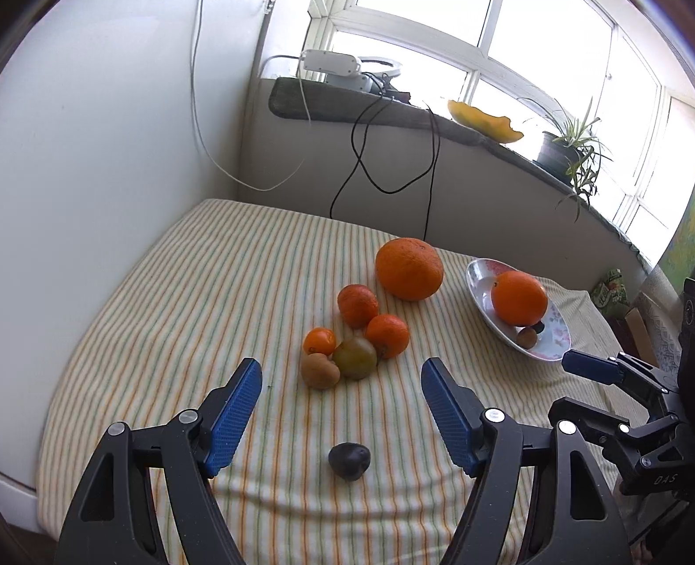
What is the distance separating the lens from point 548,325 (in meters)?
0.288

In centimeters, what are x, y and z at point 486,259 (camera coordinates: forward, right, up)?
(33.8, 19.1, 3.2)

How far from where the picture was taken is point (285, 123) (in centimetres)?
43.3

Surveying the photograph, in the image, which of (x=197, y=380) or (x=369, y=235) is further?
(x=369, y=235)

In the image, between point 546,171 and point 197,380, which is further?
point 546,171

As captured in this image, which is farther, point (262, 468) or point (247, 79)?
point (247, 79)

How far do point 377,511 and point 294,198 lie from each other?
529 millimetres

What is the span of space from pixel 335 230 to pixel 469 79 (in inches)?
46.43

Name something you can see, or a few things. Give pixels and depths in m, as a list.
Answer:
- dark plum (349, 461): 0.130 m
- kiwi (319, 371): 0.174 m
- floral plate (478, 284): 0.312 m
- striped cloth (194, 306): 0.207 m
- greenish fruit (356, 358): 0.190 m

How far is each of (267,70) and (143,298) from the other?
46.7 cm

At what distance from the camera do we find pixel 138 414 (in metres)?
0.123

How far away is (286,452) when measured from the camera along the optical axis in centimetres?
14.0

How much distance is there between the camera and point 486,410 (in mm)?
69

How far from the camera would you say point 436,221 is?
0.565m

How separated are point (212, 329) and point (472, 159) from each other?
0.539 m

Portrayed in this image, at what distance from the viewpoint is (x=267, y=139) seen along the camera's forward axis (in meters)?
0.452

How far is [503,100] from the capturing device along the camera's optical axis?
36.95 inches

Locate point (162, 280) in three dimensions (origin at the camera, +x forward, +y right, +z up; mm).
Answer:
(216, -178, 3)
